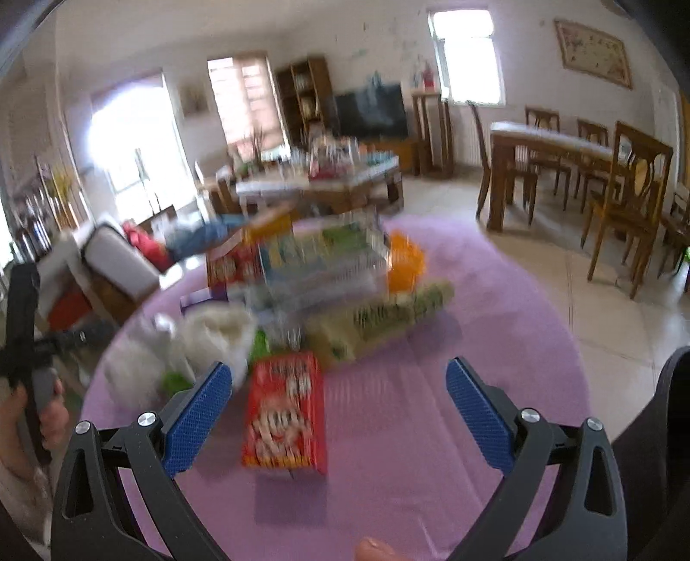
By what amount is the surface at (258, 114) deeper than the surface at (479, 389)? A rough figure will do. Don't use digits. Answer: one hundred twenty-five inches
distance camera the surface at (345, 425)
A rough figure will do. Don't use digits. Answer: seven inches
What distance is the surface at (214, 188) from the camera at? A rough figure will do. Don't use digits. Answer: one hundred three inches
